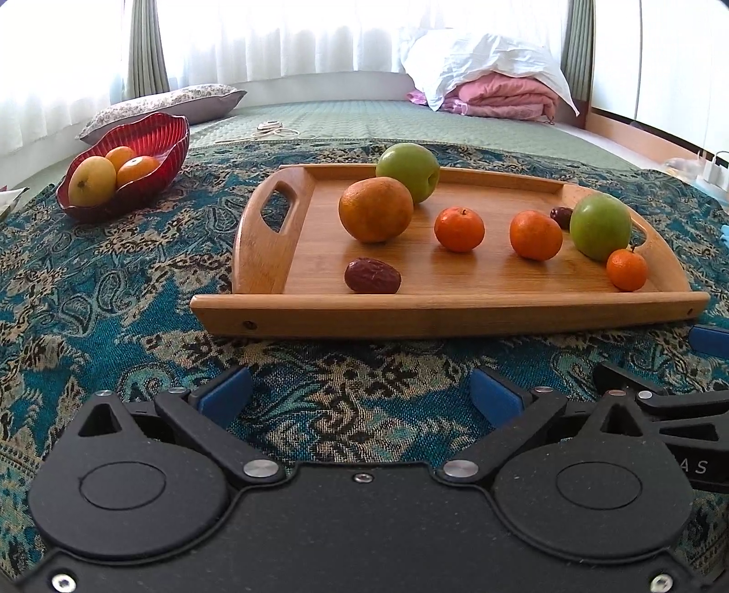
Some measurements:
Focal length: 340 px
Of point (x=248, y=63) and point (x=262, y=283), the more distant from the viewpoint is point (x=248, y=63).
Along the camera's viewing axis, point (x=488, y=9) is 1.21 metres out.
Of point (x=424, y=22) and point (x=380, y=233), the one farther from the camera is point (x=424, y=22).
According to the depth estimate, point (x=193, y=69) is 1.31 metres from the camera.
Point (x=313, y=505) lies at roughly 0.05 metres from the camera.
